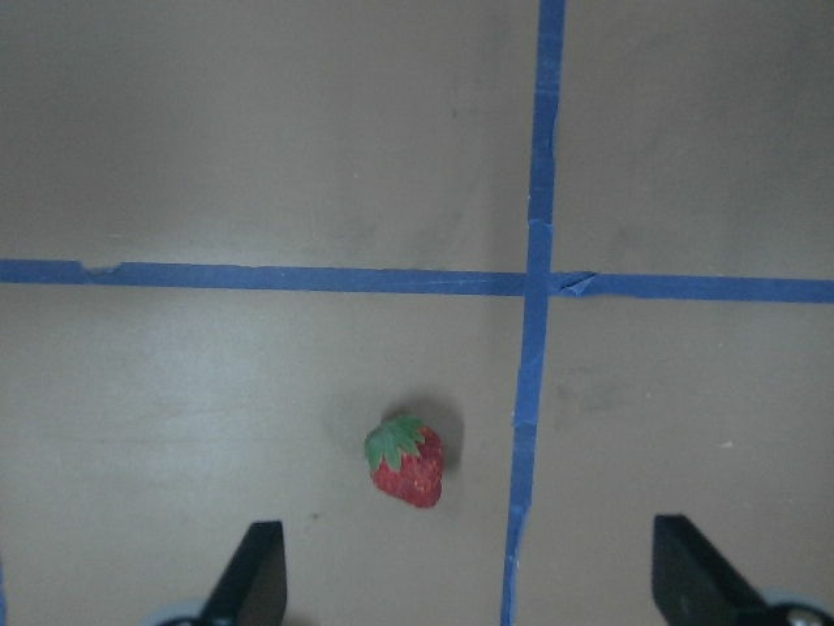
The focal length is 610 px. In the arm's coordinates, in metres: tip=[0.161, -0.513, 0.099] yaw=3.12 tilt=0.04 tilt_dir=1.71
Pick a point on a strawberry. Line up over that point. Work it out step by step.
Strawberry: pixel (404, 450)
Spot straight below the gripper: (447, 411)
Gap right in the image ≈ -0.018 m
Gap up in the image ≈ -0.006 m
Image right, in the arm's axes = (cos(yaw), sin(yaw)) = (cos(3.12), sin(3.12)) = (-1.000, 0.022)
Image up, in the arm's axes = (-sin(yaw), cos(yaw)) = (-0.022, -1.000)
Move = gap right × image right + gap up × image up = -0.018 × (-1.000, 0.022) + (-0.006) × (-0.022, -1.000) = (0.018, 0.006) m
Goal = tip + move = (0.161, -0.513) + (0.018, 0.006) = (0.179, -0.507) m
Distance to move = √(0.018² + 0.006²) = 0.019 m
Lined up already (within 0.02 m)? 0.019 < 0.02, so yes
